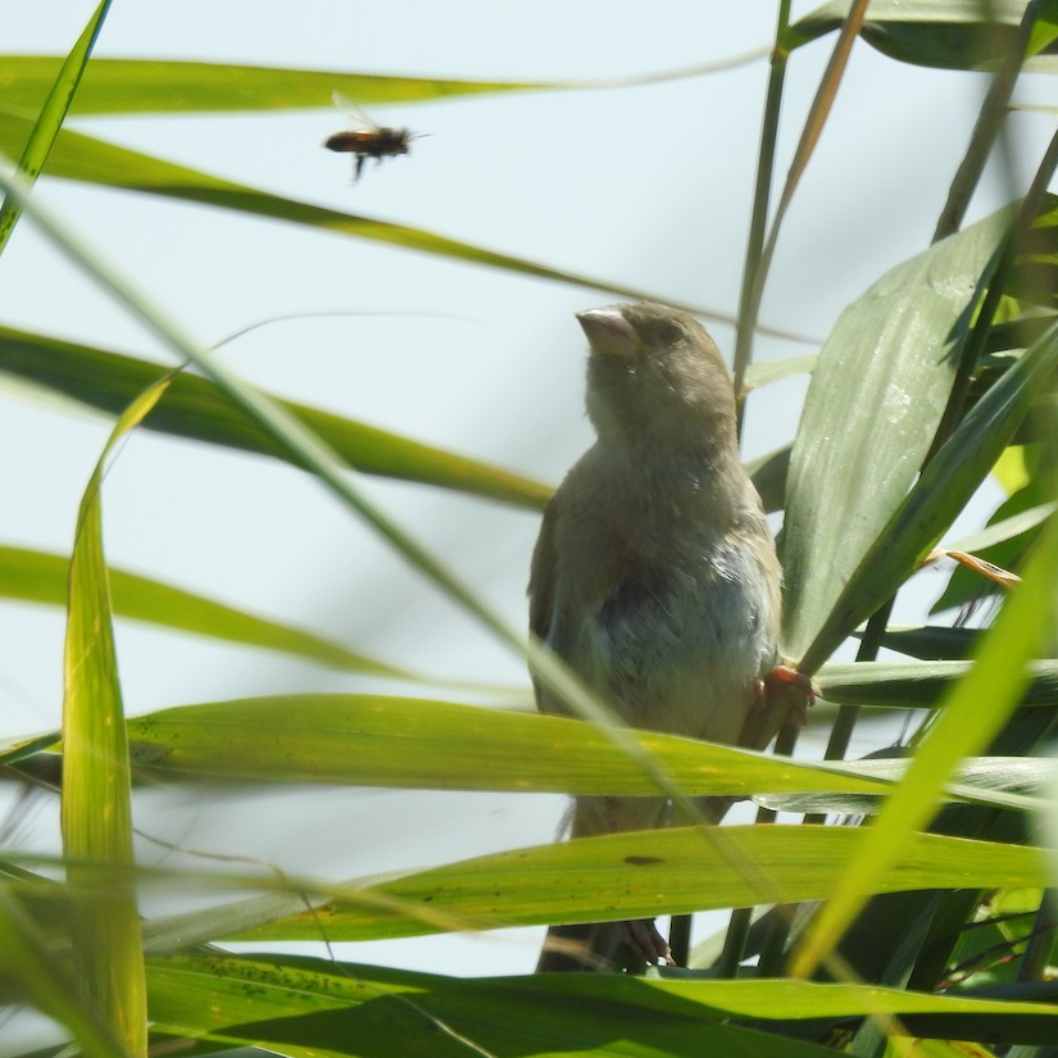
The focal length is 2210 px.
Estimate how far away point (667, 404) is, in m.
0.46
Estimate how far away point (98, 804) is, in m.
0.25
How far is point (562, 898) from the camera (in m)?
0.27
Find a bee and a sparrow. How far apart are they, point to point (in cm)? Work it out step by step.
Bee: at (367, 137), depth ≈ 47.2 cm
Sparrow: at (653, 570), depth ≈ 44.1 cm
Gap across the image ≈ 11.1 cm
Depth gap = 47.2 − 44.1 = 3.1 cm
Total distance = √(gap across the image² + depth gap²) = √(11.1² + 3.1²) = 11.5 cm
